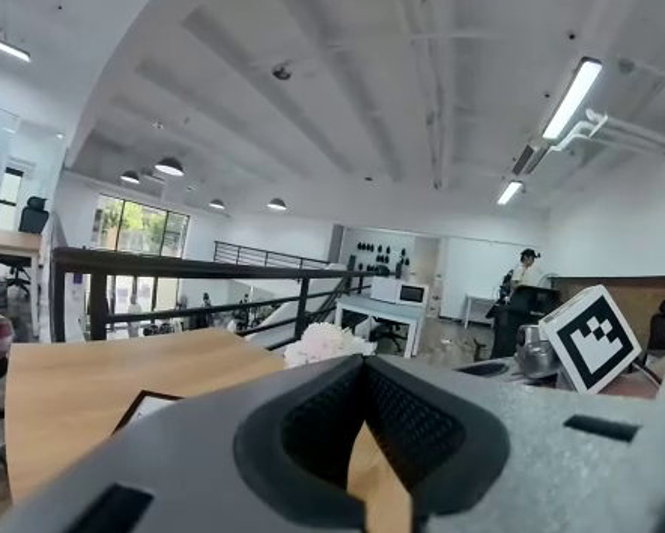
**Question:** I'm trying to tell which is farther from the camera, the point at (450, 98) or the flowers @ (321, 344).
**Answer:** point at (450, 98)

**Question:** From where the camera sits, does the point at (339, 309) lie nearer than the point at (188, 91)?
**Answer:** Yes

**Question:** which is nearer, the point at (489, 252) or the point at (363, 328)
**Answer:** point at (363, 328)

